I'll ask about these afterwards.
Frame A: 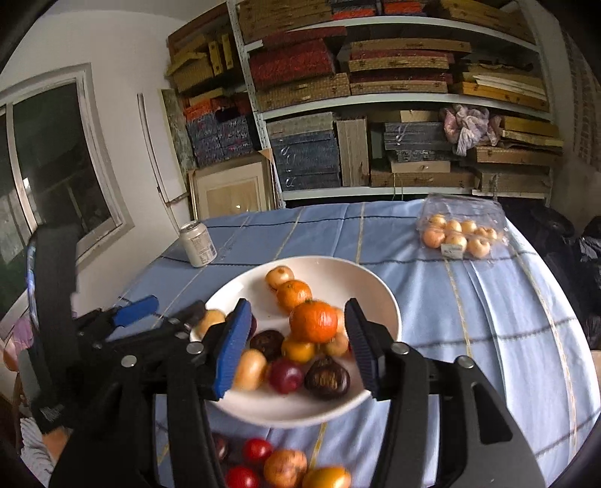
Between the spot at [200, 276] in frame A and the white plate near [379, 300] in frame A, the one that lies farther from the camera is the spot at [200, 276] in frame A.
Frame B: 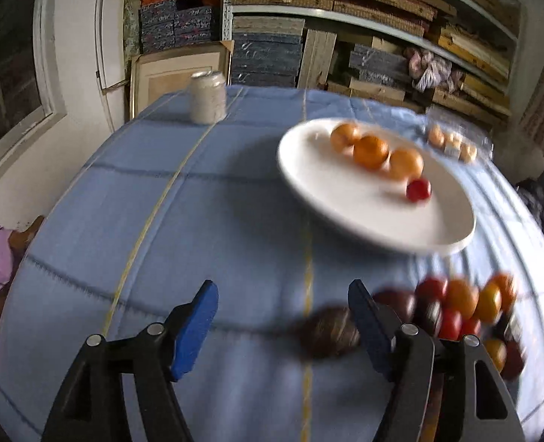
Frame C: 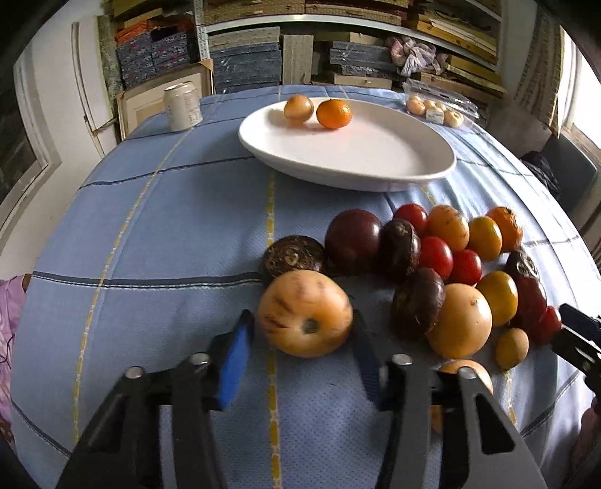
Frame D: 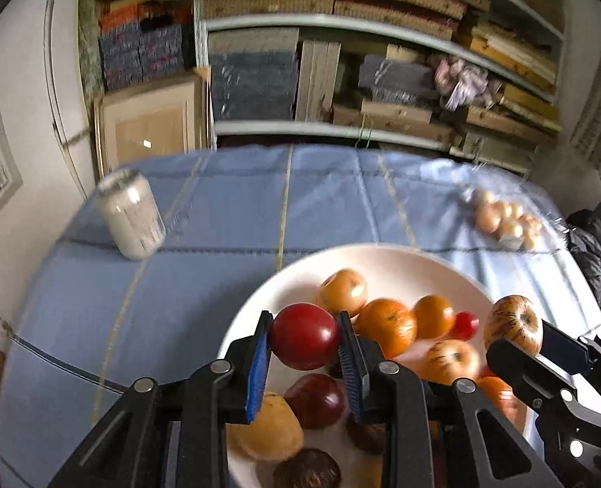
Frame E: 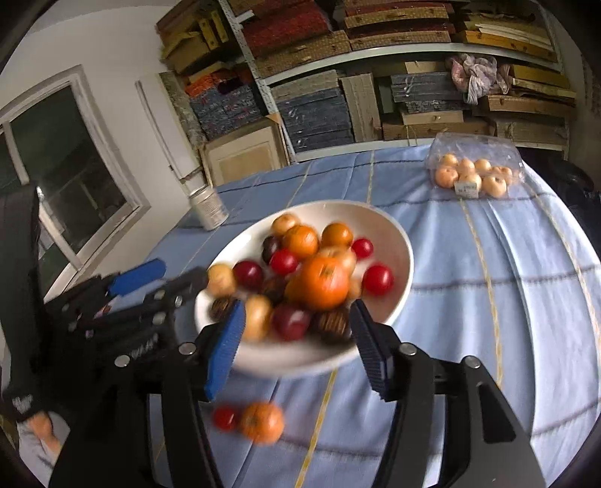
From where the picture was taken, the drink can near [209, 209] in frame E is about 0.450 m away.
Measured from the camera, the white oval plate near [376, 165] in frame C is 0.227 m away.
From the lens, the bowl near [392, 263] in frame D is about 0.232 m away.
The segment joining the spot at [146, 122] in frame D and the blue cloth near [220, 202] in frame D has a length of 0.968 m.
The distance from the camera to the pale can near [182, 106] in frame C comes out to 0.294 m.
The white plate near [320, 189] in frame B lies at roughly 0.246 m from the camera.
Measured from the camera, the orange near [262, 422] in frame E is 0.139 m away.
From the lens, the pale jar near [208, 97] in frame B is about 0.323 m away.
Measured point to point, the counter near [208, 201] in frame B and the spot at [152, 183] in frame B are 0.083 m apart.
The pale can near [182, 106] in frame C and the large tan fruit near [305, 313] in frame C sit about 0.398 m from each other.
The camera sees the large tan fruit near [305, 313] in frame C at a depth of 0.098 m.
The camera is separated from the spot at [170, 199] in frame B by 0.233 m.
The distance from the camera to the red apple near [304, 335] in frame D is 0.098 m.
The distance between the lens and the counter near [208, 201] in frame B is 0.234 m.
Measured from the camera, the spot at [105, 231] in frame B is 0.194 m away.
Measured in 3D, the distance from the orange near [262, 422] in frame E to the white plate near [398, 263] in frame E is 0.193 m.
